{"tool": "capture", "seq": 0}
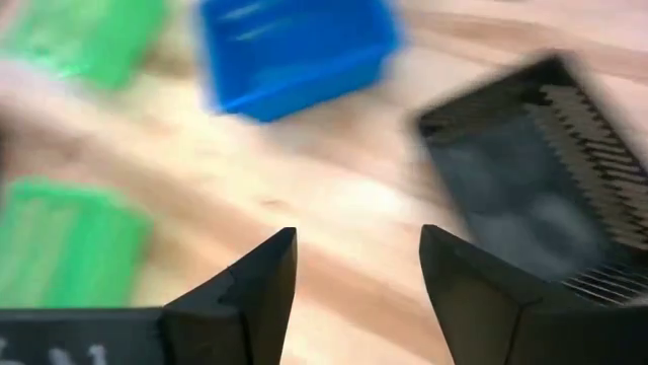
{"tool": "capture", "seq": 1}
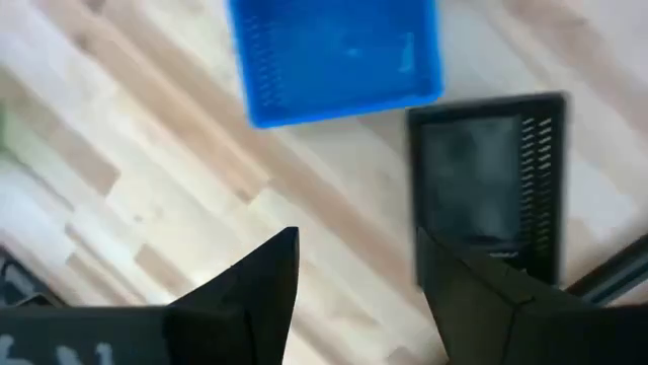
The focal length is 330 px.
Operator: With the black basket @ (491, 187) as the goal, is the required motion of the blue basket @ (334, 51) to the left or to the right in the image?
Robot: Right.
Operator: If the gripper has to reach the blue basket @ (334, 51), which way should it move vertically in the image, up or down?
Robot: Up.
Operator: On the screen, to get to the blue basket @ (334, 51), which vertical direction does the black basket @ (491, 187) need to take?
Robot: Up.
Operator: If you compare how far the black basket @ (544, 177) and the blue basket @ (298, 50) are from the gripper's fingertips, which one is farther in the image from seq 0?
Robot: The blue basket.
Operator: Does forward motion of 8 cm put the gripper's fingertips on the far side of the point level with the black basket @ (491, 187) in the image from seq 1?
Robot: No.
